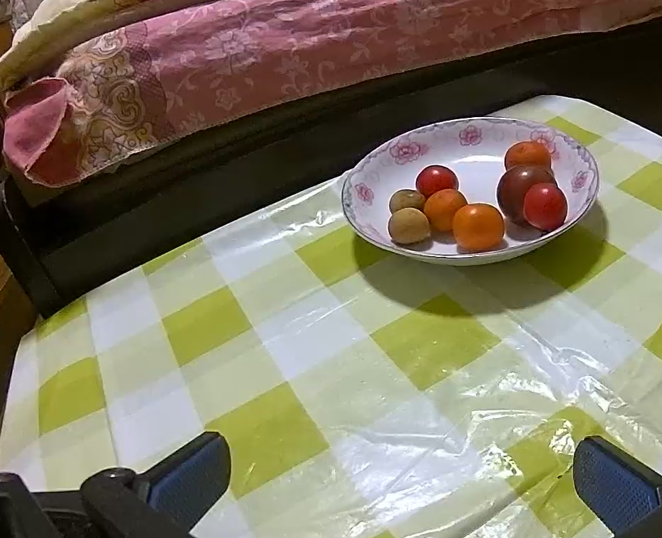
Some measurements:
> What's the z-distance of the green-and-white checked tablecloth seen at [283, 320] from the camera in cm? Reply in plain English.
Close to 33.9cm.
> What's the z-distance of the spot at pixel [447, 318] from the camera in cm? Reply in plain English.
Close to 30.4cm.
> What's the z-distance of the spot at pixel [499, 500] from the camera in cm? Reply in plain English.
Close to 20.6cm.
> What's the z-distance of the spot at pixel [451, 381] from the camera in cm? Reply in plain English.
Close to 26.6cm.
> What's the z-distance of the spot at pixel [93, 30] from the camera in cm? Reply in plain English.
Close to 40.1cm.
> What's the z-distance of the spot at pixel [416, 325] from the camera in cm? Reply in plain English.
Close to 30.5cm.
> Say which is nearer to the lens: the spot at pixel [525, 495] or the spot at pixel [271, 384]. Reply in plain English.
It looks like the spot at pixel [525, 495] is nearer.
